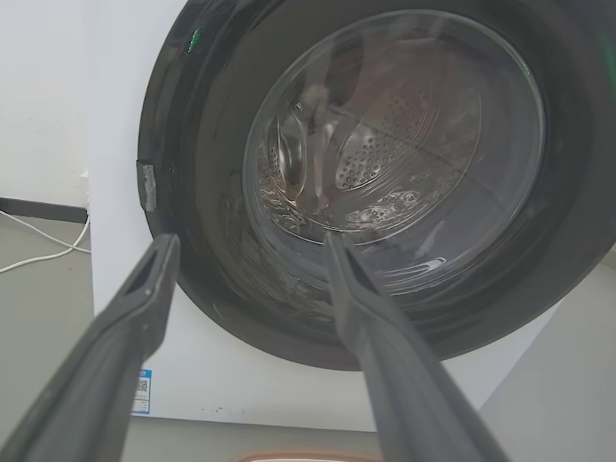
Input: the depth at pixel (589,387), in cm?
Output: 90.6 cm
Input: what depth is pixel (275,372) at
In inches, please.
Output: 21.2 in
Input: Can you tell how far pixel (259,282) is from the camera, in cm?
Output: 42.2 cm
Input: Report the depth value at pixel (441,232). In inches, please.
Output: 18.8 in
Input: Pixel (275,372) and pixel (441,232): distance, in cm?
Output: 30.0 cm
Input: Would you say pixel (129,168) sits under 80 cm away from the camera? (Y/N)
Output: Y
